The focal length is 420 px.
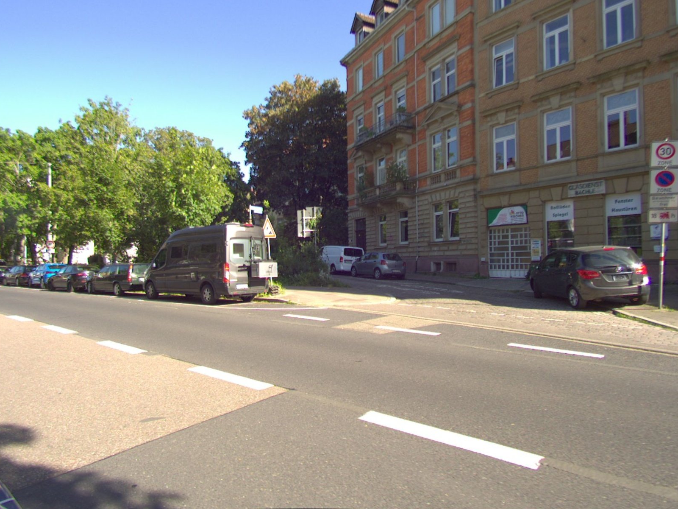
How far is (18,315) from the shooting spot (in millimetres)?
10016

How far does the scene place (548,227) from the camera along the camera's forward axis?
1939cm

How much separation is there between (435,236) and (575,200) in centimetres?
764

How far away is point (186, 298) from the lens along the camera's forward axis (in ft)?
49.4

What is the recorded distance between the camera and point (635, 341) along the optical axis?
25.0 ft

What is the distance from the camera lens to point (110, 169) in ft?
78.0

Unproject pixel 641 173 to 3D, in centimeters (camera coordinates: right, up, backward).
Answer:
(1112, 290, -1653)

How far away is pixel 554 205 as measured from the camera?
19110mm

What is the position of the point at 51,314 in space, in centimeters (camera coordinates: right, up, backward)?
(-732, -148, -1022)

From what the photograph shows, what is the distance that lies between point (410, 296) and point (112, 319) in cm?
932

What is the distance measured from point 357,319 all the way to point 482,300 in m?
4.65

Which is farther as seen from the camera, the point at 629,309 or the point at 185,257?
the point at 185,257

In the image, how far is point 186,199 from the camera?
18.6 m

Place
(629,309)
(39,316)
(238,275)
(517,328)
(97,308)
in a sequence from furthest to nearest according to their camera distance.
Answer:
(238,275)
(97,308)
(629,309)
(39,316)
(517,328)

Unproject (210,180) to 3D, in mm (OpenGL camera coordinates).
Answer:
(-5991, 3358, -19244)

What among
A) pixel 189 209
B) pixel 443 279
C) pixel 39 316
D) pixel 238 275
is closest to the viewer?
pixel 39 316

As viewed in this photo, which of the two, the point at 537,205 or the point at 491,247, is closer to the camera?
the point at 537,205

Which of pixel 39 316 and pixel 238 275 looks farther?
pixel 238 275

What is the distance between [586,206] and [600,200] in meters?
0.52

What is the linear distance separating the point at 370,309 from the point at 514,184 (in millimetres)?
11762

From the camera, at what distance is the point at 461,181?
22.3m

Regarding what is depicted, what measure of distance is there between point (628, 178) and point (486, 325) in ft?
38.9

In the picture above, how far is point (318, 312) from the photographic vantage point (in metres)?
10.8
